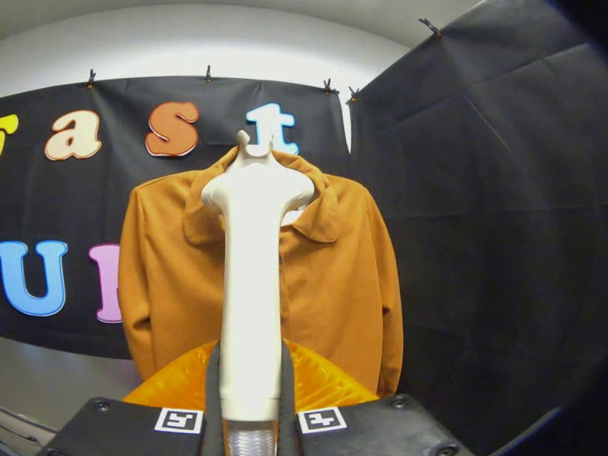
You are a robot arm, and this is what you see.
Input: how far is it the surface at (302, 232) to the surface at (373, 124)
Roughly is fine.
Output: ~939 mm
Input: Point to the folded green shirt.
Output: I can't tell, because I don't see any folded green shirt.
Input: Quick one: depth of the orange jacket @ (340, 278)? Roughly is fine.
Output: That's 420 mm.
